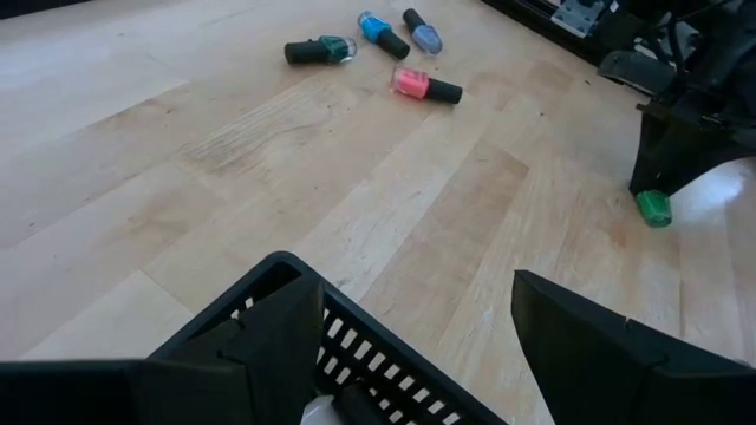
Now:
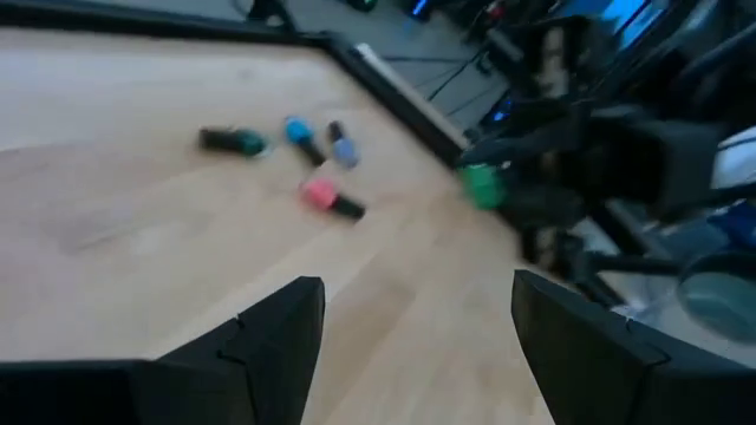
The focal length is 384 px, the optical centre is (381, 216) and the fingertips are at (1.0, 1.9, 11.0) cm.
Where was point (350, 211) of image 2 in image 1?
[446, 98]
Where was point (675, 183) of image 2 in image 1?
out of view
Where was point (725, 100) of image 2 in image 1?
out of view
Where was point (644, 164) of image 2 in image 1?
out of view
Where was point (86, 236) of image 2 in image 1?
[213, 165]
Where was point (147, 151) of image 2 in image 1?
[243, 78]
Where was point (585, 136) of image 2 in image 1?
out of view
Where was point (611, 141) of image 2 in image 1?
out of view
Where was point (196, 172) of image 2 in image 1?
[290, 90]
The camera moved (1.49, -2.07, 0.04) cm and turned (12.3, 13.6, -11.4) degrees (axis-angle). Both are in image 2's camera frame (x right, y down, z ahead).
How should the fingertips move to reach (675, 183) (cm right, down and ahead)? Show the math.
Same point in image 1: out of view, so can't triangulate
Depth ≈ 21.1 cm
Right of the camera ≈ 16.4 cm
Down from the camera ≈ -1.8 cm
From the fingertips = (right, down, depth) − fingertips = (16.4, -1.8, 21.1) − (1.0, 1.9, 11.0) = (15.4, -3.7, 10.1) cm
Would closing now pinch that exact spot? no
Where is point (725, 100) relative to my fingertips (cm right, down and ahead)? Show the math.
Same point in image 1: out of view, so can't triangulate
Depth ≈ 23.3 cm
Right of the camera ≈ 21.2 cm
Down from the camera ≈ -7.1 cm
From the fingertips = (right, down, depth) − fingertips = (21.2, -7.1, 23.3) − (1.0, 1.9, 11.0) = (20.2, -9.0, 12.3) cm
Would closing now pinch that exact spot? no
